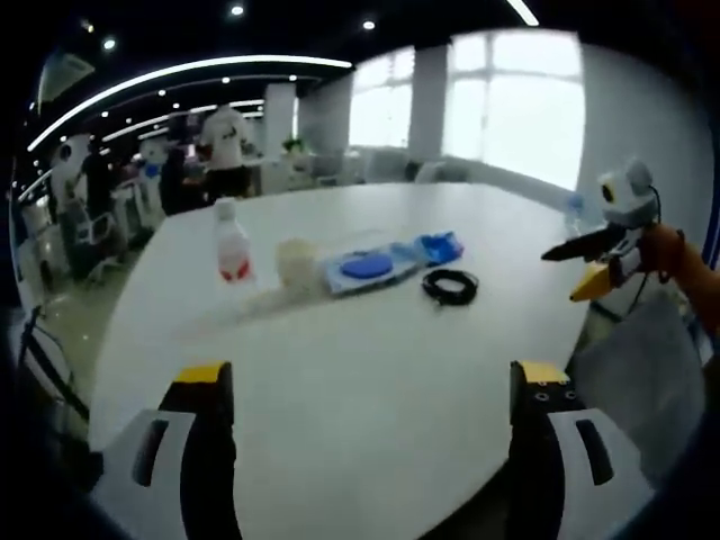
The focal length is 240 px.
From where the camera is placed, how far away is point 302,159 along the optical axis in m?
3.03

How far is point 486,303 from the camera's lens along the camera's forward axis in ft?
1.29

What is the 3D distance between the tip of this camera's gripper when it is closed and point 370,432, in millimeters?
137

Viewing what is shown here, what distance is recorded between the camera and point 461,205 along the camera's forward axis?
3.429 ft

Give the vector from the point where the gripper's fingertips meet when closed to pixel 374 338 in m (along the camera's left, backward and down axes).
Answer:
(-0.009, -0.191, 0.050)

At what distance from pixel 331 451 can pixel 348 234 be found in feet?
1.73

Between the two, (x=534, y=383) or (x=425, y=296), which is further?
(x=425, y=296)

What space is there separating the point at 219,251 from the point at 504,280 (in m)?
0.53

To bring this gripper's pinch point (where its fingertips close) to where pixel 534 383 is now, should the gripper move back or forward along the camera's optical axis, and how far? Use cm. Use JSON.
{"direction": "back", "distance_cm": 4.9}

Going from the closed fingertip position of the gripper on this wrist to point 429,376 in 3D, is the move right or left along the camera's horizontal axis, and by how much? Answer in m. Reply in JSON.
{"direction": "right", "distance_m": 0.075}

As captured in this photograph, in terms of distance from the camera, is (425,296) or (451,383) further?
(425,296)

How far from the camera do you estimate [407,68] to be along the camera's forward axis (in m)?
2.64

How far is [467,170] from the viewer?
8.193 ft

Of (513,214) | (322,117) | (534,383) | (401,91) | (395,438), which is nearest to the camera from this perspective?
(534,383)

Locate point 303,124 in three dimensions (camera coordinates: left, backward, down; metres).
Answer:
(1.832, -5.614, -3.868)

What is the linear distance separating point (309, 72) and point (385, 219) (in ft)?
17.59

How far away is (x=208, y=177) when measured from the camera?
2018mm

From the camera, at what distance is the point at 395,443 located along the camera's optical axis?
0.18 m

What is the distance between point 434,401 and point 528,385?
183mm

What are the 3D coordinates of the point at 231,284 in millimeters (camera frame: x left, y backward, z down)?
(200, -304, 29)

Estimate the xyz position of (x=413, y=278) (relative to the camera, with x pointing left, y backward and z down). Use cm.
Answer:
(-8.5, -45.5, 2.7)

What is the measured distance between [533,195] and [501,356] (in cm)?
232.9

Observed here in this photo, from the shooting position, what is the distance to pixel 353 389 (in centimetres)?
24.0

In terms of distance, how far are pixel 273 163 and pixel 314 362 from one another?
119.44 inches

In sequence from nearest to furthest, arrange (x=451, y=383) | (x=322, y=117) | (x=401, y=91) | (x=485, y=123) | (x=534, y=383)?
1. (x=534, y=383)
2. (x=451, y=383)
3. (x=485, y=123)
4. (x=401, y=91)
5. (x=322, y=117)

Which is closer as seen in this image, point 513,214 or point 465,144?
point 513,214

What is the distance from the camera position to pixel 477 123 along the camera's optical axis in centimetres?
218.6
